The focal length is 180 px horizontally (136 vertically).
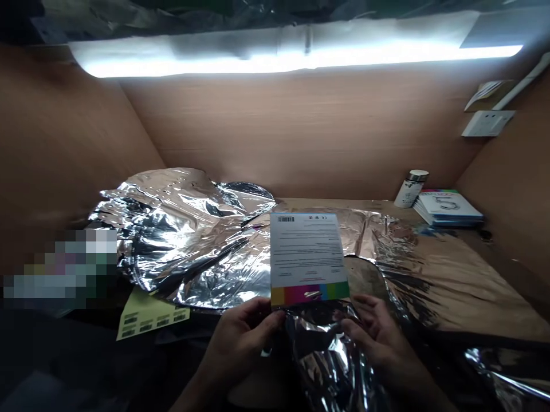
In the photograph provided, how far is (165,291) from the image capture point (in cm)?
44.8

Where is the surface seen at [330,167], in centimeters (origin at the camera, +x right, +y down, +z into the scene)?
(22.7, -20.5, 70.7)

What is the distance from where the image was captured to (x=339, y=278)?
307 mm

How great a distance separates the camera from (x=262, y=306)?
28.0 centimetres

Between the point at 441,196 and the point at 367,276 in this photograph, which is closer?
the point at 367,276

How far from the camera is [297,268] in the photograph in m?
0.305

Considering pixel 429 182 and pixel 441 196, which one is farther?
pixel 429 182

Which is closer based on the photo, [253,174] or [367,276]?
[367,276]

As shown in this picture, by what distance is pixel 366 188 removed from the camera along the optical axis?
73.3 centimetres

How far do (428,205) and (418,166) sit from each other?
205mm

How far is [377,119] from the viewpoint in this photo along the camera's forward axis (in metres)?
0.565

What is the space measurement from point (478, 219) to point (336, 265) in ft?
1.942

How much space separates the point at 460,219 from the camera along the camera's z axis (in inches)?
20.36

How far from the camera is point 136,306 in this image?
429mm

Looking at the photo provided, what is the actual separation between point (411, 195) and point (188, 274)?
80.0 cm

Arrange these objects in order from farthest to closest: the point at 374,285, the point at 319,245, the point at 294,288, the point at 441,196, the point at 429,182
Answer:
the point at 429,182, the point at 441,196, the point at 374,285, the point at 319,245, the point at 294,288

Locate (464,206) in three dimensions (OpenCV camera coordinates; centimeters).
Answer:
(62.1, 0.5, 52.4)

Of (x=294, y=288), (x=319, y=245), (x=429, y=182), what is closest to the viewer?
(x=294, y=288)

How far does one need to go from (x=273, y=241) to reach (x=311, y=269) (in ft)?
0.295

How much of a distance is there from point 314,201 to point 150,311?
646mm

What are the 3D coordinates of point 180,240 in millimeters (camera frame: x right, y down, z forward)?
(-270, 132, 559)

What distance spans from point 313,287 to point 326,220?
0.157 m

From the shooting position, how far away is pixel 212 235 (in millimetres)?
596
